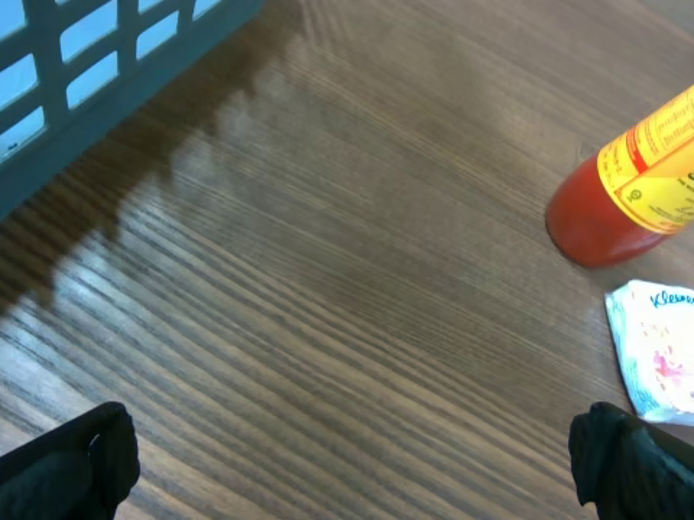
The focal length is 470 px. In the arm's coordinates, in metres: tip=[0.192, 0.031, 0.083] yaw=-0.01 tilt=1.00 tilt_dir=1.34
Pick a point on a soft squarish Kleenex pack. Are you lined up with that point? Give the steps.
Soft squarish Kleenex pack: pixel (678, 356)
Going straight down, the gripper lands at: (274, 469)
Gap right in the picture: about 0.197 m
Gap up in the picture: about 0.058 m
Picture right, in the arm's axes = (cos(yaw), sin(yaw)) = (cos(-0.01), sin(-0.01)) = (1.000, -0.010)
Picture up, in the arm's axes = (-sin(yaw), cos(yaw)) = (0.010, 1.000)
Move = gap right * picture right + gap up * picture up = 0.197 * (1.000, -0.010) + 0.058 * (0.010, 1.000) = (0.198, 0.056) m
New position = tip + move = (0.192, 0.031) + (0.198, 0.056) = (0.390, 0.087) m
Length of the move = sqrt(0.198^2 + 0.056^2) = 0.206 m
Lined up (within 0.02 m)? 0.206 >= 0.02, so no
